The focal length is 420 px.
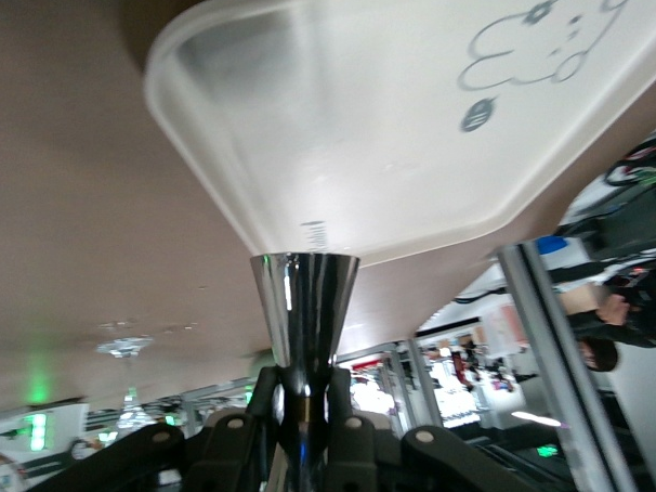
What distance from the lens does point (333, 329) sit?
0.469 ft

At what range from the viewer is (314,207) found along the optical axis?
278 millimetres

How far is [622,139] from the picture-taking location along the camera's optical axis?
298mm

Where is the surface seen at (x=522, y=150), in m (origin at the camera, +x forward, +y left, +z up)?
(0.271, -0.126, 0.062)

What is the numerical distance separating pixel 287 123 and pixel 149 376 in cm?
91.3

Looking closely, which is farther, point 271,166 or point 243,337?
point 243,337

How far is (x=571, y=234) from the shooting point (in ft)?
1.672

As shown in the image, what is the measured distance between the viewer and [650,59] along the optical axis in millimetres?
201

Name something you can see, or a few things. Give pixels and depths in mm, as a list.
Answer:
- metal jigger (303, 311): 137 mm

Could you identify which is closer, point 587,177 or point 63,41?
point 63,41

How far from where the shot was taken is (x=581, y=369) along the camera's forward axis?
1.475 ft

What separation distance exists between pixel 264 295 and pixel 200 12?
8.8 centimetres

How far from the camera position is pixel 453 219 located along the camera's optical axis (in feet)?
1.231

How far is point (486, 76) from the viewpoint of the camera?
188mm

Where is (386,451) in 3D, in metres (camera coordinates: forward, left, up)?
(0.112, -0.016, -0.055)

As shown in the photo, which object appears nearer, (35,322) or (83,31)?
(83,31)

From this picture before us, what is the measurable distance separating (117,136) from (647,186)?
44.9 cm
